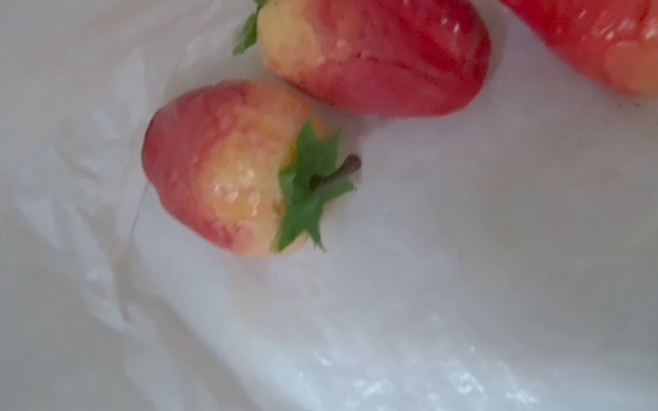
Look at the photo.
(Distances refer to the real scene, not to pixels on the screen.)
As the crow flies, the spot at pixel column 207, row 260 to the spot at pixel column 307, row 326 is 1.9 inches.
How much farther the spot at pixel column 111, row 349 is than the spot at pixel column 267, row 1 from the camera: 1.9 inches.
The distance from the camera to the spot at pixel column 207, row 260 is 8.1 inches.
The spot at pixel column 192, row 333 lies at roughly 8.0 inches from the camera.
